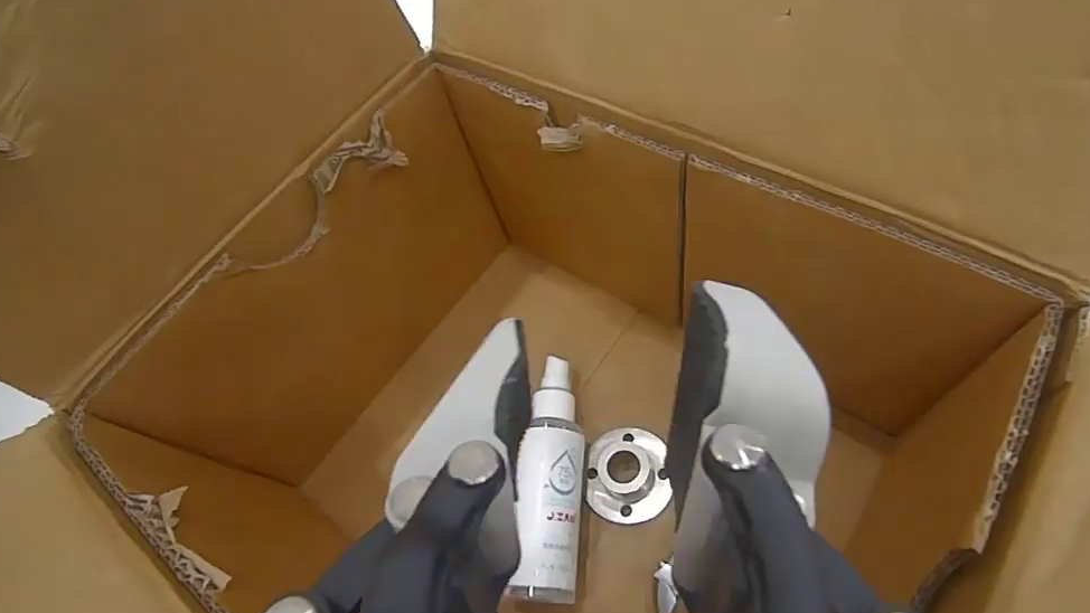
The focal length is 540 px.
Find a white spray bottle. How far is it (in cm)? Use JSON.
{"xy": [547, 489], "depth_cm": 28.2}
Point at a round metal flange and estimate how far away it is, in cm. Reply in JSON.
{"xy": [629, 475], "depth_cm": 30.9}
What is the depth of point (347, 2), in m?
0.227
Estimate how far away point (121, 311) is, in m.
0.204
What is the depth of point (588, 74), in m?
0.227
